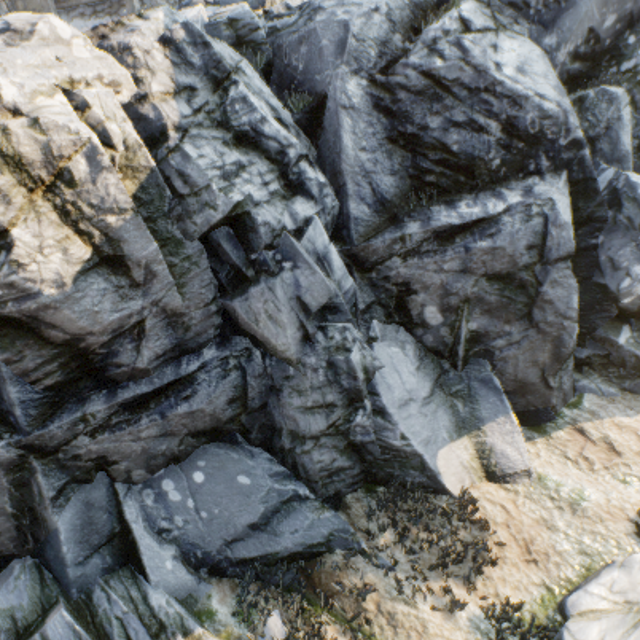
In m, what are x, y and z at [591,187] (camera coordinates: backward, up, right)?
(-10.71, 2.46, 5.06)

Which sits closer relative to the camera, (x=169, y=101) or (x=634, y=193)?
(x=169, y=101)

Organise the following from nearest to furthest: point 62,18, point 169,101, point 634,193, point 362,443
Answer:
point 169,101 < point 362,443 < point 634,193 < point 62,18

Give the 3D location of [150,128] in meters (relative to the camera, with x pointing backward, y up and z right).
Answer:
(-7.11, 2.64, -2.39)

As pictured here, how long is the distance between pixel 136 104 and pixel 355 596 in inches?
316

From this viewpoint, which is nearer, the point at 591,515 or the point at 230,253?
the point at 230,253

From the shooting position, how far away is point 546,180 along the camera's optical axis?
1017cm

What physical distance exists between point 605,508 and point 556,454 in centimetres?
131

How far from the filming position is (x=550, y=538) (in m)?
8.86

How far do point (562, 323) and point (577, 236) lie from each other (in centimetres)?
195

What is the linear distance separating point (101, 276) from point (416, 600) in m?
6.79

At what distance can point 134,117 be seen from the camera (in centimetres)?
709

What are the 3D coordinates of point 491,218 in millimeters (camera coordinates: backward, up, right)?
(-9633, 1725, 2934)

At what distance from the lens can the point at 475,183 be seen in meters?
10.3

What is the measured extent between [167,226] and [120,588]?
565 cm

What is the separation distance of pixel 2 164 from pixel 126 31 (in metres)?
3.21

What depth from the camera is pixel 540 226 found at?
973cm

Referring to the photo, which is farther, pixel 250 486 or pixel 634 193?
pixel 634 193

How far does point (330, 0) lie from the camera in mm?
9618

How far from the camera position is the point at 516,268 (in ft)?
32.0

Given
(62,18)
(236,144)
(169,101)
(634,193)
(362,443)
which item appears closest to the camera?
(169,101)

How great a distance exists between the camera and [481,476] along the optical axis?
963 centimetres

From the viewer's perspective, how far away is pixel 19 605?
7.02 meters
